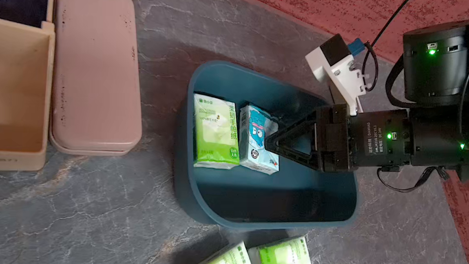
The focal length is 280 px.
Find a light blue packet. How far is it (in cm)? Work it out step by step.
Pixel: (253, 127)
Edge pixels: (258, 108), (259, 172)
Apparent size = sqrt((259 - 258)**2 + (172 - 108)**2) = 64 px
Real size ~ 7.5 cm
Distance from the camera = focal length * real size / apparent size = 280 * 7.5 / 64 = 32.8 cm
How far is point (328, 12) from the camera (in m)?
0.580
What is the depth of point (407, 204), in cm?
56.2
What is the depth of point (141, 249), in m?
0.254
